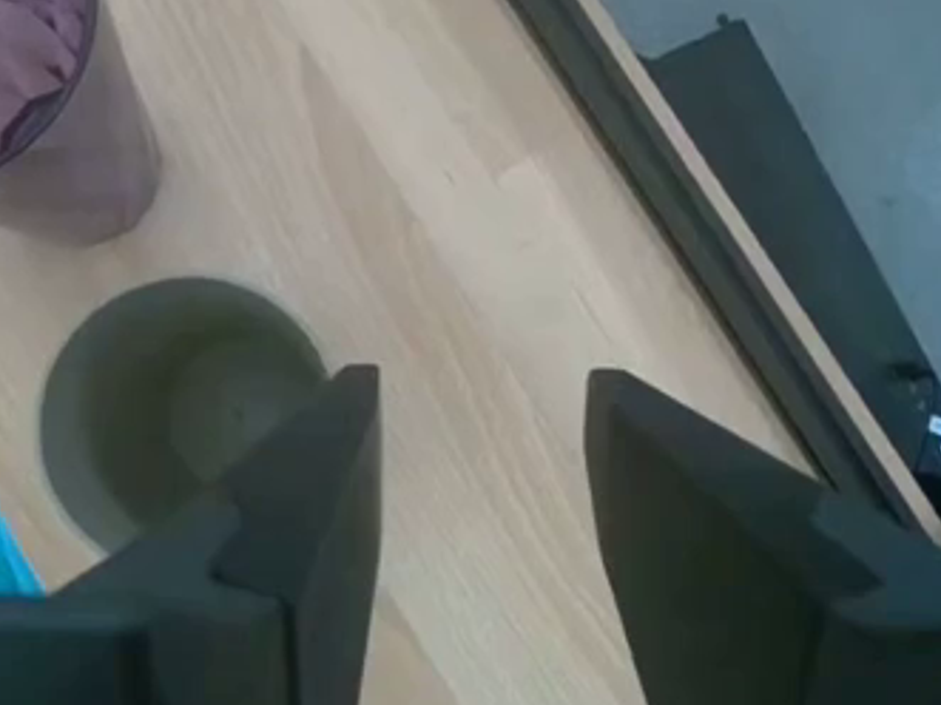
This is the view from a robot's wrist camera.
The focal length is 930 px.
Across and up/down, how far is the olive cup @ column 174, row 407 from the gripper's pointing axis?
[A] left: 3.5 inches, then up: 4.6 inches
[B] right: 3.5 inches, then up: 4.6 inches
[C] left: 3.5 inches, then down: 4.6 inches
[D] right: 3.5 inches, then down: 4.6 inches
[C] left: 3.5 inches, then down: 4.6 inches
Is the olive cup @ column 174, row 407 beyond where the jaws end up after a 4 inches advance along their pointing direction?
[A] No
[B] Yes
[B] Yes
